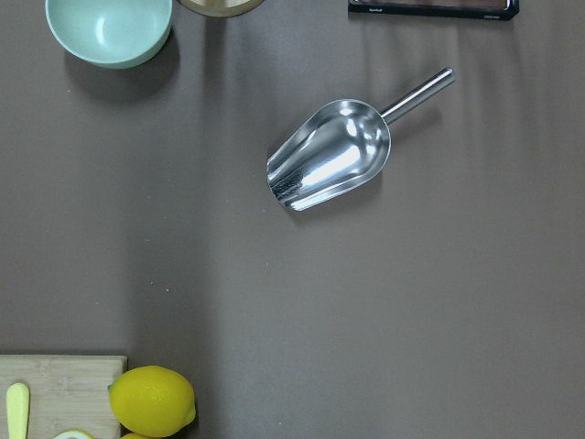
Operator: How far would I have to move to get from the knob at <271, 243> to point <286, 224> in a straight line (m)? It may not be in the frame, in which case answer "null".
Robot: null
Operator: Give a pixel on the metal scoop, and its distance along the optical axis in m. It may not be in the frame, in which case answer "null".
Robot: <334, 157>, 0.482 meters
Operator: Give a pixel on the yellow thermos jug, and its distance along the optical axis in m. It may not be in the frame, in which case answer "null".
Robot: null
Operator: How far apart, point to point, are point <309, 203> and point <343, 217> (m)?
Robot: 0.047 meters
